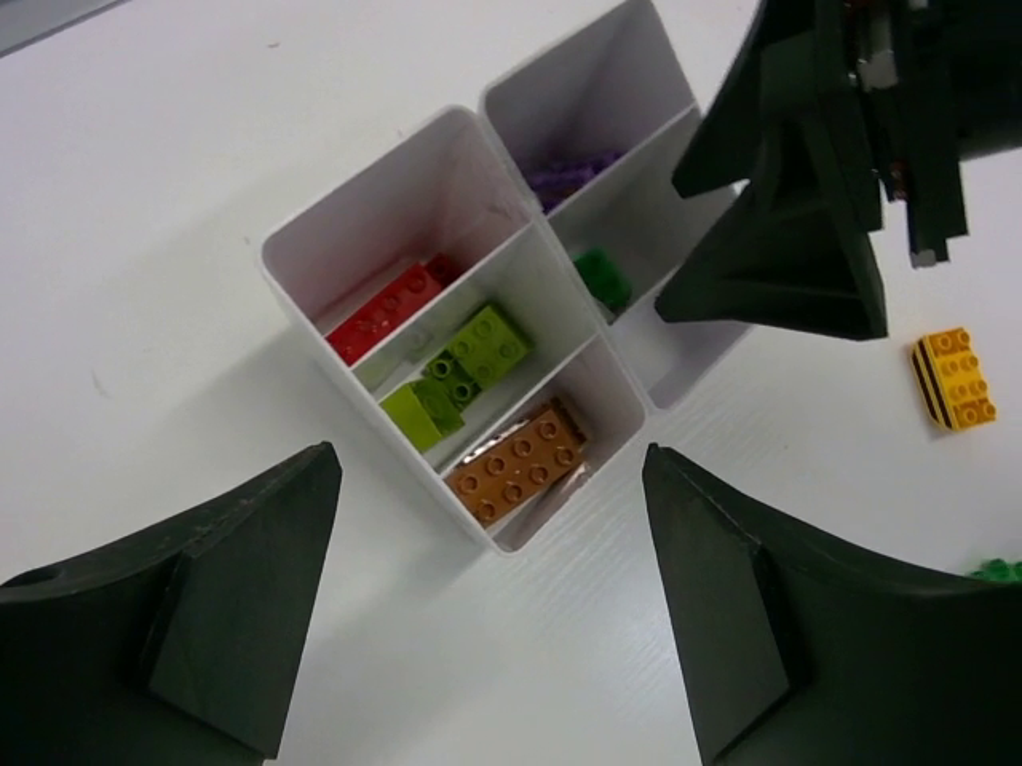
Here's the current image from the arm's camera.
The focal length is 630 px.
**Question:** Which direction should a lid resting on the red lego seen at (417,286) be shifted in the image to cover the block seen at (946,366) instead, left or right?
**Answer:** right

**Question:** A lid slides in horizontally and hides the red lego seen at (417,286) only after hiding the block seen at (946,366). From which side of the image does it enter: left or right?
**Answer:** right

